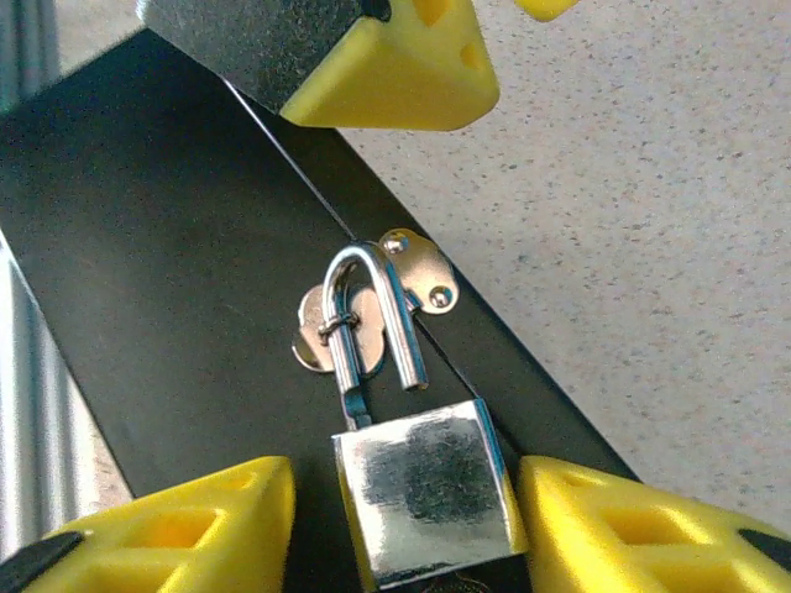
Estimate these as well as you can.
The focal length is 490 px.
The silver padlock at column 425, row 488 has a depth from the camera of 84 mm.
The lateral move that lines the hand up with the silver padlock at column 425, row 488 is 4 mm right.
